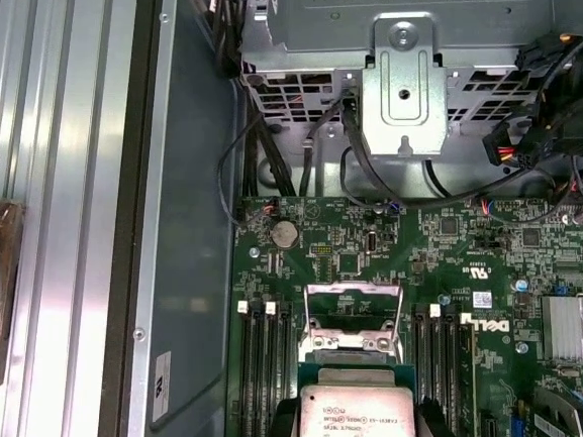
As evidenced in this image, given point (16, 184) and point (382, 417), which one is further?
point (16, 184)

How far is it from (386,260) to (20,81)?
33.7 cm

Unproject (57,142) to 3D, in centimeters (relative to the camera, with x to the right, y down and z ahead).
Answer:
(-20.2, -6.5, 34.6)

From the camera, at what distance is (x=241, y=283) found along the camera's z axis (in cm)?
28.2

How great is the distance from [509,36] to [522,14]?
1.3cm

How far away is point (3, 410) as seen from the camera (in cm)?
33.2

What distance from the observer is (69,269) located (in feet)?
1.098

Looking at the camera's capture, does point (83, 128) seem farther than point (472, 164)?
Yes

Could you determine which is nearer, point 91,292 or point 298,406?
point 298,406

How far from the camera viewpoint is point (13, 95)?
0.346 m

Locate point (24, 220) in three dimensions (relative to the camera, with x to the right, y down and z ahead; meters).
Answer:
(-0.216, 0.002, 0.325)

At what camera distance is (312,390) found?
15.4cm

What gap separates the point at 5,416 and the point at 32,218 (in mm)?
165

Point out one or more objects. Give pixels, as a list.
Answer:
- finned heat sink [582, 329]
- cpu cover [353, 319]
- coin battery [284, 234]
- metal drive cage [402, 90]

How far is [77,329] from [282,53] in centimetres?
28.0

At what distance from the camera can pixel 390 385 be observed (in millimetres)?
152

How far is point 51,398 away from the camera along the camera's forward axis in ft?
1.084

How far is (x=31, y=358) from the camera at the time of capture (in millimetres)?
330
